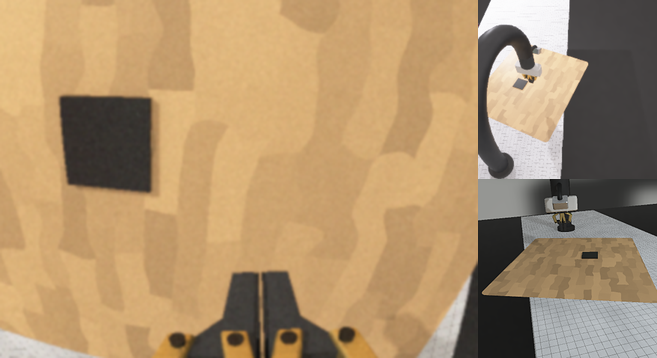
For the log: distance between the tile at (107, 142) and point (327, 140)? (in cm) Reply in plain English. Answer: About 11.8 cm, straight-line.
Camera distance of point (414, 292)? (in cm) Reply in plain English. Answer: Around 21.8 cm.
I'm wondering how far point (414, 292) is from point (414, 228). (in cm) Reply in plain English. Answer: It comes to 5.8 cm.
